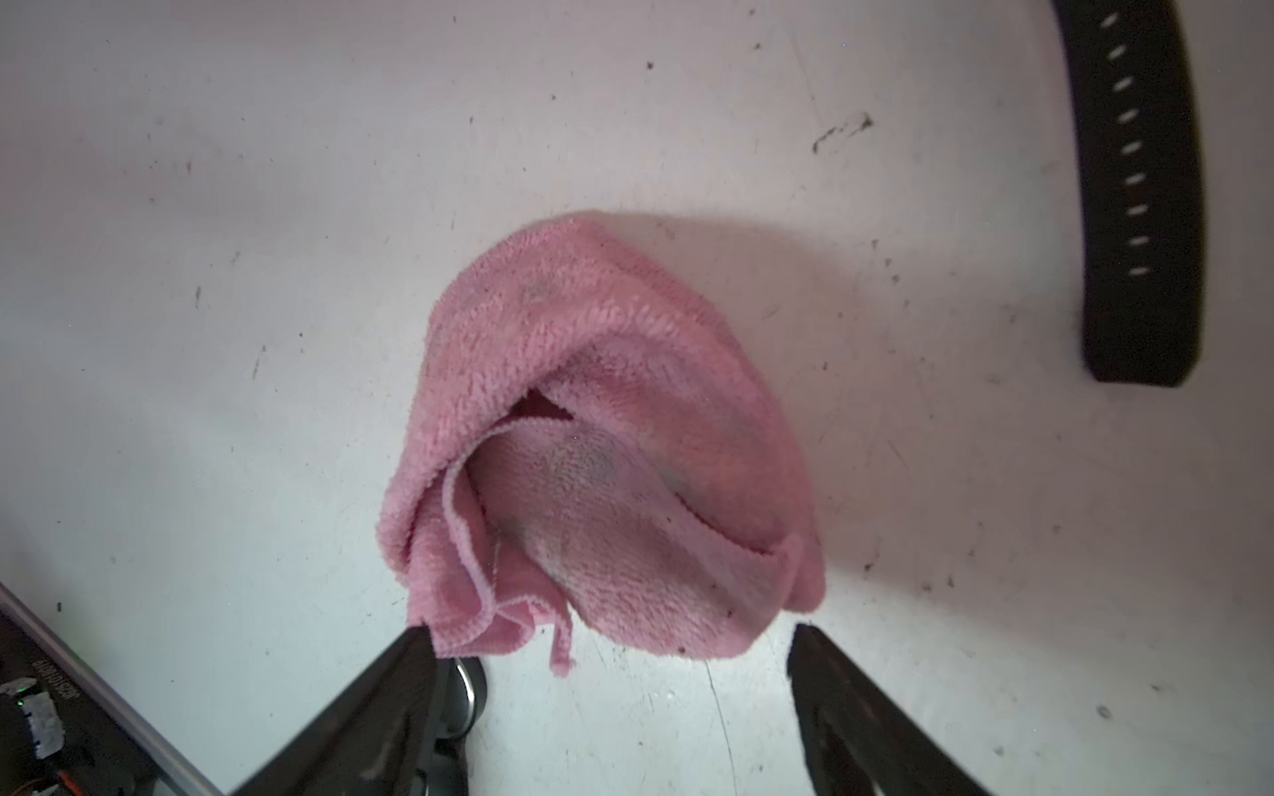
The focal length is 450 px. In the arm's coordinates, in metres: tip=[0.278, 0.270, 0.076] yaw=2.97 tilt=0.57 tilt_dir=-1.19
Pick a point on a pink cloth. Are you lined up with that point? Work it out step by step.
Pink cloth: pixel (599, 482)
Spot straight below the gripper: (661, 581)
Gap right in the image ~ -0.019 m
Gap up in the image ~ 0.027 m
Image right, in the arm's axes = (cos(yaw), sin(yaw)) = (cos(2.97), sin(2.97)) = (-0.985, 0.171)
Image up, in the arm's axes = (-sin(yaw), cos(yaw)) = (-0.171, -0.985)
Move = gap right * image right + gap up * image up = -0.019 * (-0.985, 0.171) + 0.027 * (-0.171, -0.985) = (0.014, -0.030) m
New position = tip + move = (0.278, 0.270) + (0.014, -0.030) = (0.292, 0.240) m
Distance to move = sqrt(0.014**2 + (-0.030)**2) = 0.033 m
Lined up (within 0.02 m)? 0.033 >= 0.02, so no
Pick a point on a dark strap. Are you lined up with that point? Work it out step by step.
Dark strap: pixel (1121, 37)
Spot straight below the gripper: (661, 581)
Gap right in the image ~ 0.109 m
Gap up in the image ~ 0.132 m
Image right, in the arm's axes = (cos(yaw), sin(yaw)) = (cos(2.97), sin(2.97)) = (-0.985, 0.171)
Image up, in the arm's axes = (-sin(yaw), cos(yaw)) = (-0.171, -0.985)
Move = gap right * image right + gap up * image up = 0.109 * (-0.985, 0.171) + 0.132 * (-0.171, -0.985) = (-0.130, -0.111) m
New position = tip + move = (0.278, 0.270) + (-0.130, -0.111) = (0.148, 0.159) m
Distance to move = sqrt((-0.130)**2 + (-0.111)**2) = 0.171 m
Lined up (within 0.02 m)? 0.171 >= 0.02, so no
